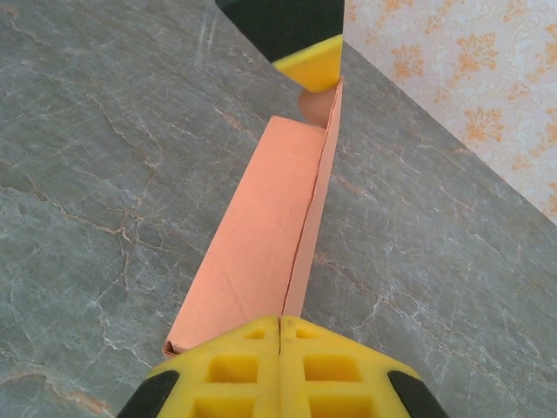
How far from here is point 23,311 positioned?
19.2 centimetres

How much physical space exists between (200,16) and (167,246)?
34.9 centimetres

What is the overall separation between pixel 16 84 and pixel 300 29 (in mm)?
266

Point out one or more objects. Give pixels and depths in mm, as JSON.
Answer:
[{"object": "box", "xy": [262, 226], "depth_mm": 154}]

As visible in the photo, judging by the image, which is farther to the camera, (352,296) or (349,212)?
(349,212)

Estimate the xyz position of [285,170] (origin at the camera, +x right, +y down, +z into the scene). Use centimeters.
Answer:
(0.2, -1.9, 17.8)

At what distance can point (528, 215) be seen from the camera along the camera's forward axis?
0.442 meters

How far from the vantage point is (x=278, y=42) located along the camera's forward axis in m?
0.157

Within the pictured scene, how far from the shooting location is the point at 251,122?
0.358m

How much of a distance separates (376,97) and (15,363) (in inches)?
18.69

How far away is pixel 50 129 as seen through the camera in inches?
10.59

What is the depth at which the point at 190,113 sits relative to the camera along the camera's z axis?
0.334 meters

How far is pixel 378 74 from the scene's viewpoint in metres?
0.532

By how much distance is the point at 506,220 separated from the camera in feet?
1.369

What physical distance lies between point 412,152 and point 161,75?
31.1cm

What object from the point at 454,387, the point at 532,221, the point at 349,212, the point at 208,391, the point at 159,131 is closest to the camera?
the point at 208,391

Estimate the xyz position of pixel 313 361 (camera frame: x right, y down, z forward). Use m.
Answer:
(0.007, 0.032, 0.071)
